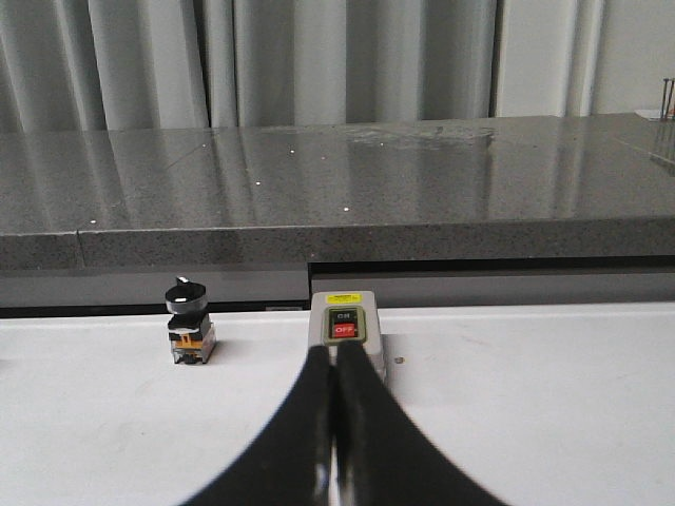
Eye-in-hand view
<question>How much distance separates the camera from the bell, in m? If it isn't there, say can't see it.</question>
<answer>can't see it</answer>
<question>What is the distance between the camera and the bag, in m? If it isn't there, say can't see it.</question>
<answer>can't see it</answer>
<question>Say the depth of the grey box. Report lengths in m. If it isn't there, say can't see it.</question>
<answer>approximately 0.406m</answer>
